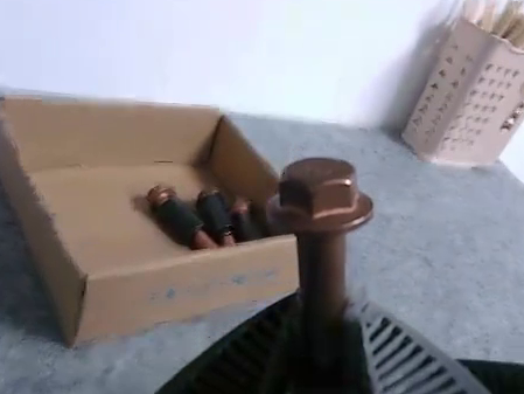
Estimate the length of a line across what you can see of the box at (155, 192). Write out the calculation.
Actual size ≈ 16.0 cm
Endpoints: (22, 226), (269, 165)
Size in the image = √((269 - 22)² + (226 - 165)²) = 254 px
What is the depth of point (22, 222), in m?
0.30
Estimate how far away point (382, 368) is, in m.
0.10
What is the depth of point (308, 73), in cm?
55.7
